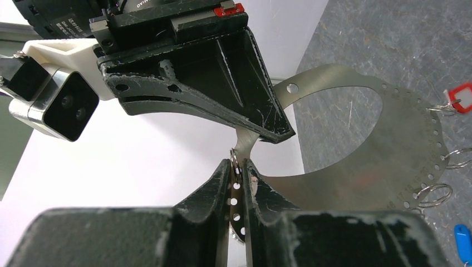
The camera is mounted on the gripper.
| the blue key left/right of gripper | right |
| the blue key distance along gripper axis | 1.8 cm |
